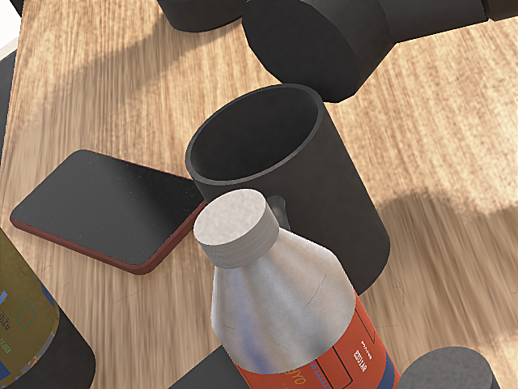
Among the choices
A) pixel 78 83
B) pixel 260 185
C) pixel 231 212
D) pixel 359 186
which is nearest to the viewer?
pixel 231 212

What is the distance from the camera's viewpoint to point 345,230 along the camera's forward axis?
1.923 ft

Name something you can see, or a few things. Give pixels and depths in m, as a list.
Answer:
- bottle (286, 304): 0.450 m

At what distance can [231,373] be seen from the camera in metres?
0.590

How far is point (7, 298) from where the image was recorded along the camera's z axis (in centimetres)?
59.2

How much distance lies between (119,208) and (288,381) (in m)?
0.302

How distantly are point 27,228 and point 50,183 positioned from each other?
1.61 inches

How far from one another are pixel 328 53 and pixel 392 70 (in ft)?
0.569

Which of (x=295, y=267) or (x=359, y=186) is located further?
(x=359, y=186)

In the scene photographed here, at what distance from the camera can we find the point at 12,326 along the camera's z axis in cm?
59.6

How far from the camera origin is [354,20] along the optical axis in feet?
1.861

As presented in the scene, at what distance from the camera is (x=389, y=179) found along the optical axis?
0.666 m

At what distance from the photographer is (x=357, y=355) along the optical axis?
472mm

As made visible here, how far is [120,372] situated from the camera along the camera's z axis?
640 millimetres

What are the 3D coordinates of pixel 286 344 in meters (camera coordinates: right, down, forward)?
(0.010, 0.057, 0.453)

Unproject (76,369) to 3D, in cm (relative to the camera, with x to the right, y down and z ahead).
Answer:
(-9.7, 9.3, 63.2)

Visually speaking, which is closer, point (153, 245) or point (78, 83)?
point (153, 245)

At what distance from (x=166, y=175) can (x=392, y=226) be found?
17.5cm
